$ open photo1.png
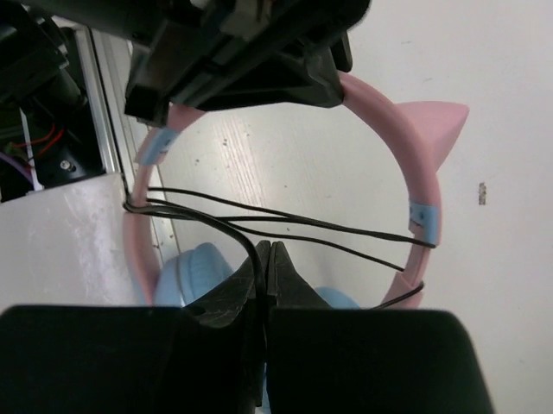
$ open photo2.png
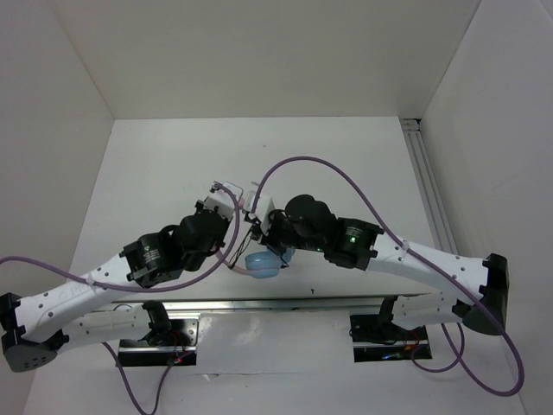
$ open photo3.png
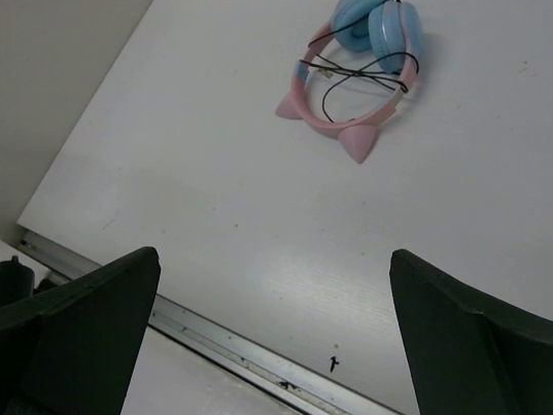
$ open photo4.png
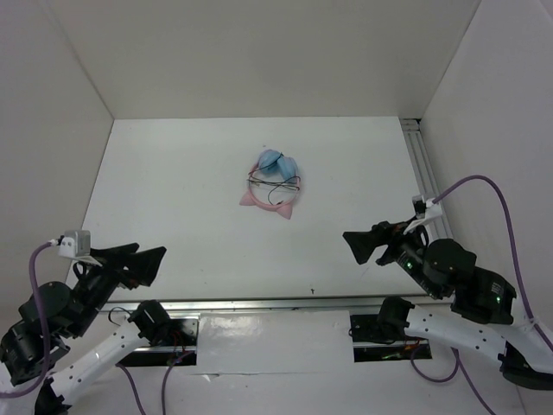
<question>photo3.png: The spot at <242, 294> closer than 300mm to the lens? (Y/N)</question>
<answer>N.</answer>
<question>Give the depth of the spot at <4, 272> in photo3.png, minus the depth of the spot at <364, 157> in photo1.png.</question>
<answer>88mm.</answer>
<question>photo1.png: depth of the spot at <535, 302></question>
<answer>Approximately 413mm.</answer>
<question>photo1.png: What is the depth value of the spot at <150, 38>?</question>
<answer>Approximately 83mm.</answer>
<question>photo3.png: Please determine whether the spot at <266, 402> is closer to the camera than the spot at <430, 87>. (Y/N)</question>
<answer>Y.</answer>
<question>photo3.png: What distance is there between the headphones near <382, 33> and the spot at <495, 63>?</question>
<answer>Approximately 141mm.</answer>
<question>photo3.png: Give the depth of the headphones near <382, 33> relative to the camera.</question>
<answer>Approximately 482mm.</answer>
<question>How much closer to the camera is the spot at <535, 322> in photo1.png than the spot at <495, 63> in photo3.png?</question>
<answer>69mm.</answer>
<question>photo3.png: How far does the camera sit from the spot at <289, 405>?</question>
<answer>Approximately 421mm.</answer>
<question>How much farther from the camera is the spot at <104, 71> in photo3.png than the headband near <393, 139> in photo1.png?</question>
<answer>707mm.</answer>
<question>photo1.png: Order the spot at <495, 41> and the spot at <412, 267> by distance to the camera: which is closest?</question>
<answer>The spot at <412, 267>.</answer>
